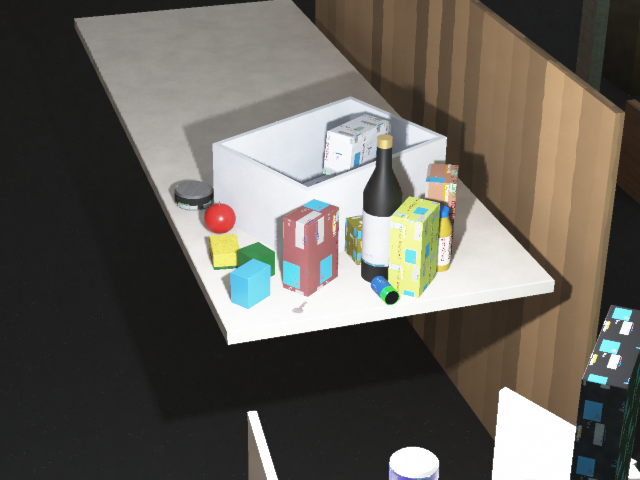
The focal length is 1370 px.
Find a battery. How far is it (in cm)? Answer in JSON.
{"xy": [384, 290], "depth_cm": 263.1}
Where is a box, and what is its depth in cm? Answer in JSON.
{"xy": [353, 144], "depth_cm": 286.8}
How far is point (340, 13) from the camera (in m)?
4.081
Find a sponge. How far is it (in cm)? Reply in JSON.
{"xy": [224, 251], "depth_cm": 274.9}
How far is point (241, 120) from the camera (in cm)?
341.7
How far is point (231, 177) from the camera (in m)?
2.869
